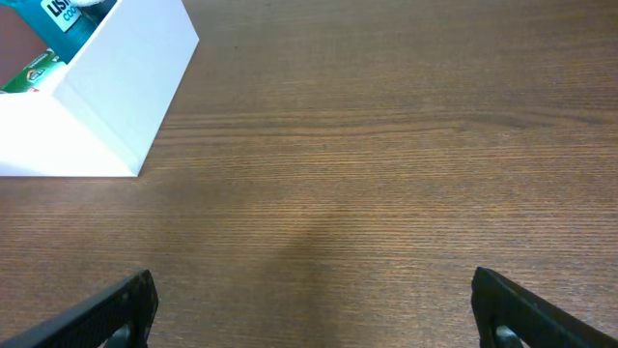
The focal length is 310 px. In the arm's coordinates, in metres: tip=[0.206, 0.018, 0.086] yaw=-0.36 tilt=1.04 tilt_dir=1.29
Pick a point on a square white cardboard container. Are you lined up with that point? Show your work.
Square white cardboard container: at (80, 127)
Where the gripper would land if it went straight down: (329, 334)
Offset right in the image ≈ -0.155 m
Offset up in the image ≈ 0.115 m
Image right, in the arm's axes = (cos(yaw), sin(yaw)) = (cos(-0.36), sin(-0.36)) = (0.936, -0.352)
Image up, in the arm's axes = (-sin(yaw), cos(yaw)) = (0.352, 0.936)
Move = offset right × image right + offset up × image up = -0.155 × (0.936, -0.352) + 0.115 × (0.352, 0.936) = (-0.105, 0.162) m
New position = tip + move = (0.206, 0.018) + (-0.105, 0.162) = (0.101, 0.180) m
Length of the move = √((-0.105)² + 0.162²) = 0.193 m
Lined up (within 0.02 m)? 0.193 ≥ 0.02, so no
